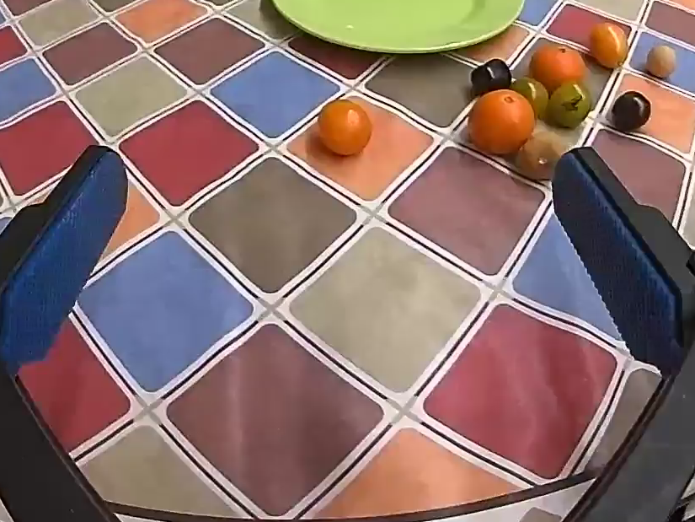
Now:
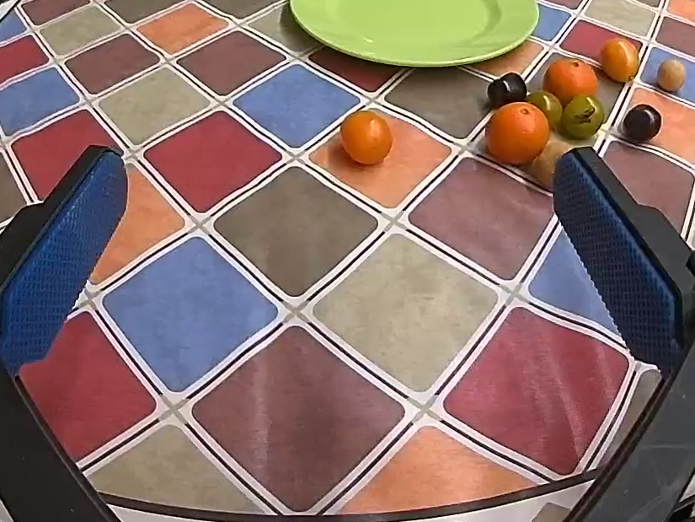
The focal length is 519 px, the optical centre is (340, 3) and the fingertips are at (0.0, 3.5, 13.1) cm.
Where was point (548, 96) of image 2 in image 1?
[534, 83]
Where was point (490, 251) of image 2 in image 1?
[473, 245]
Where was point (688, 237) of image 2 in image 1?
[681, 231]
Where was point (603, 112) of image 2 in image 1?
[591, 99]
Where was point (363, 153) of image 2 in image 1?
[341, 143]
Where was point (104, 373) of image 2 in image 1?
[78, 372]
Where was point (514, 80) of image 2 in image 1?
[498, 66]
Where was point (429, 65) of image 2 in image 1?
[411, 51]
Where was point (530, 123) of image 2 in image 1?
[514, 111]
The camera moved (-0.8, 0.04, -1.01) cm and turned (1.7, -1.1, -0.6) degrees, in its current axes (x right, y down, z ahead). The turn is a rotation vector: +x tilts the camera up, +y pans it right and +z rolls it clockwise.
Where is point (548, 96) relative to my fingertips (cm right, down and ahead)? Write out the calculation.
Match in image 1: (534, 83)
Lens distortion: too large to triangulate
Depth by eye ≈ 32.3 cm
Right of the camera ≈ 13.9 cm
Down from the camera ≈ 6.2 cm
Offset = (right, down, depth) − fingertips = (13.9, 6.2, 32.3) − (0.0, 3.5, 13.1) = (13.9, 2.7, 19.2) cm
Would the fingertips close on that exact spot? no
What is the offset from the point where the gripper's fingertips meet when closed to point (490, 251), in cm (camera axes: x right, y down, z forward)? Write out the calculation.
Match in image 1: (473, 245)
Lens distortion: too large to triangulate
Depth by eye ≈ 24.3 cm
Right of the camera ≈ 7.9 cm
Down from the camera ≈ 13.1 cm
Offset = (right, down, depth) − fingertips = (7.9, 13.1, 24.3) − (0.0, 3.5, 13.1) = (7.9, 9.6, 11.2) cm
Would the fingertips close on that exact spot? no
